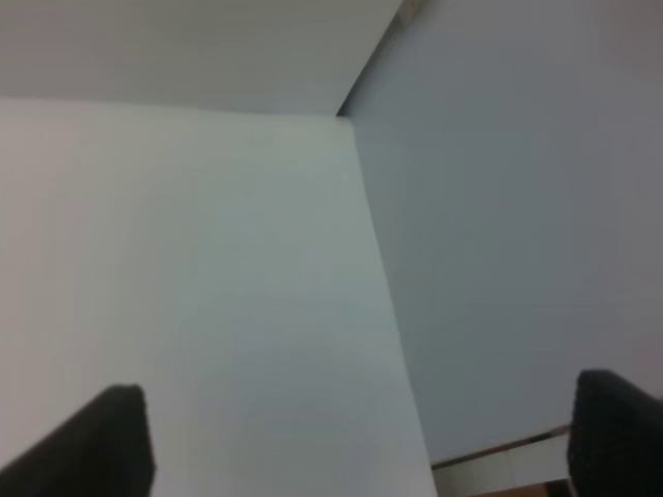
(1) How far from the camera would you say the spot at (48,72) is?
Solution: About 56.9 centimetres from the camera.
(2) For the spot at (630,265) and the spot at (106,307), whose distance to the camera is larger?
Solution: It would be the spot at (106,307).
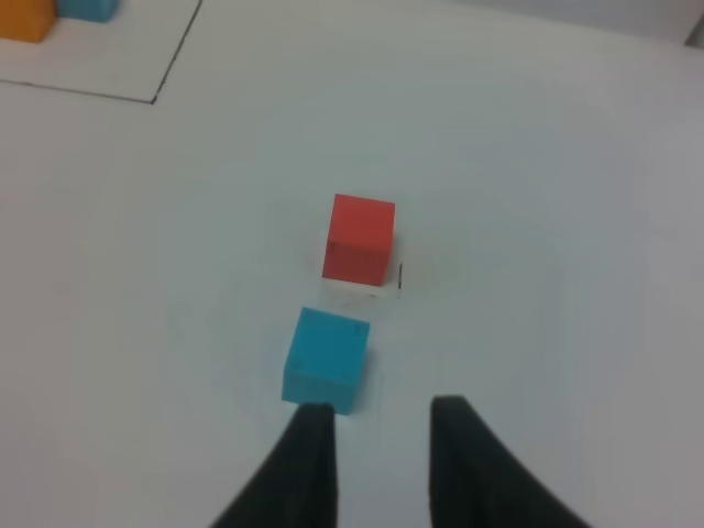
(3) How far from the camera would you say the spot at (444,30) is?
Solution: About 63.5 centimetres from the camera.
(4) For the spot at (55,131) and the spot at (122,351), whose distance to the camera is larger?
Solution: It would be the spot at (55,131).
